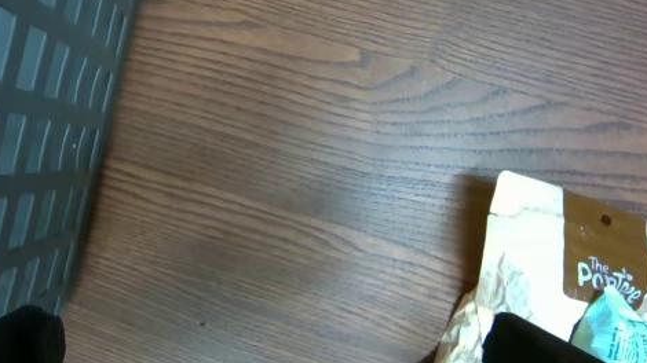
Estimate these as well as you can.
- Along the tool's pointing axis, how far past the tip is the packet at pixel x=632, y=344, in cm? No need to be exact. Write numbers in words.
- ten centimetres
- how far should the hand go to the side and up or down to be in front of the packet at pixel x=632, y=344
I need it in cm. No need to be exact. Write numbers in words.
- right twenty centimetres; down eleven centimetres
